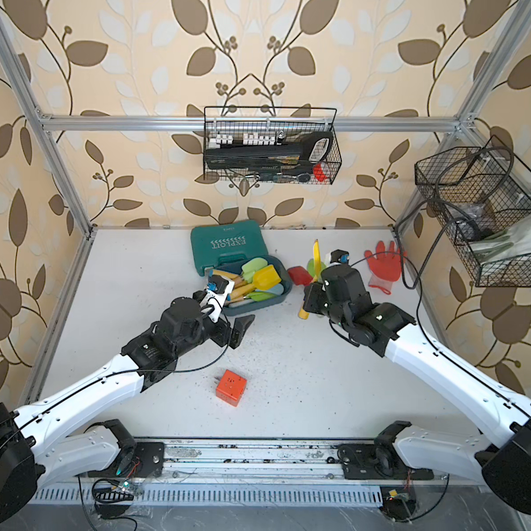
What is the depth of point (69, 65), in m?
0.837
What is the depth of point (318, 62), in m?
0.823
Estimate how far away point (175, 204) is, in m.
1.184
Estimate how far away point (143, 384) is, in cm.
54.3
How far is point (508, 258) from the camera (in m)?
0.636
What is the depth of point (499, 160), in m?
0.805
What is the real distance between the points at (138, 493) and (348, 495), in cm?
45.5
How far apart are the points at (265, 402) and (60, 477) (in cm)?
48.8
